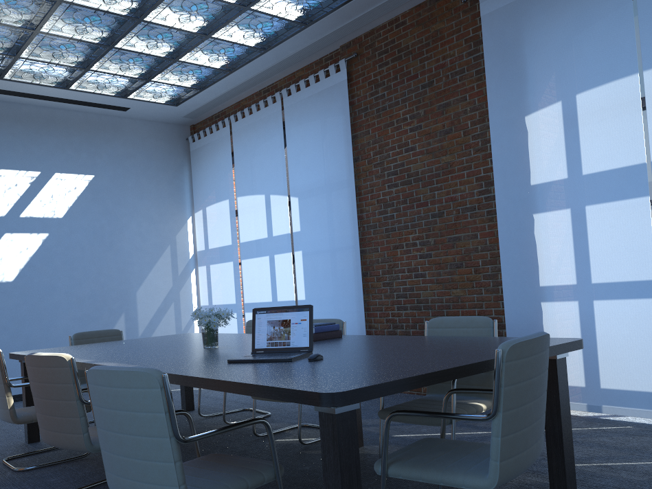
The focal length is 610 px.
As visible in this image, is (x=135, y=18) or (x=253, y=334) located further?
(x=135, y=18)

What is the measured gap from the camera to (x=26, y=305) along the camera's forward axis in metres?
8.13

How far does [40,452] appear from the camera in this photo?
194 inches

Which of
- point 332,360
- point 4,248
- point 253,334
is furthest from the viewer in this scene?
point 4,248

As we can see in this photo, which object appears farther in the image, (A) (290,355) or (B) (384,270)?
(B) (384,270)

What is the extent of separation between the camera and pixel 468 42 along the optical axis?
5.84m

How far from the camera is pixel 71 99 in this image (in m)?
8.36

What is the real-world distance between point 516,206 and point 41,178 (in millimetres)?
6413

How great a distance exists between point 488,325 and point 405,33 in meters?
3.72

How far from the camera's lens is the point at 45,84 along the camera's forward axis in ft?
25.6

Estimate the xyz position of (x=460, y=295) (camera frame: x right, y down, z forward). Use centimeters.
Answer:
(131, 50, 591)

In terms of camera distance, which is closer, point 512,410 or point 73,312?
point 512,410

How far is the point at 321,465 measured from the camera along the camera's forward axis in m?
4.01

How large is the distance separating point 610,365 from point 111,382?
388 centimetres

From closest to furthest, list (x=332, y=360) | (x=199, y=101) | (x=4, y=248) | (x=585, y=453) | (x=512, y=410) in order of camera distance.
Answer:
(x=512, y=410), (x=332, y=360), (x=585, y=453), (x=4, y=248), (x=199, y=101)

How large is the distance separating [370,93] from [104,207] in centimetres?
445

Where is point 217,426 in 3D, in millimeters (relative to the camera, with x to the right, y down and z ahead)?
(-987, 1657, 5462)

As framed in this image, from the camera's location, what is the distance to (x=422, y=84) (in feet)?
20.6

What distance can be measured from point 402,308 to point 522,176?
1948 millimetres

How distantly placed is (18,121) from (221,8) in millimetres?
3895

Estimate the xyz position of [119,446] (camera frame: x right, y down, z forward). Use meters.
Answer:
(-0.83, 0.82, 2.42)

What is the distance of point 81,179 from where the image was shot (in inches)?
346

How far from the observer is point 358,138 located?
23.0ft
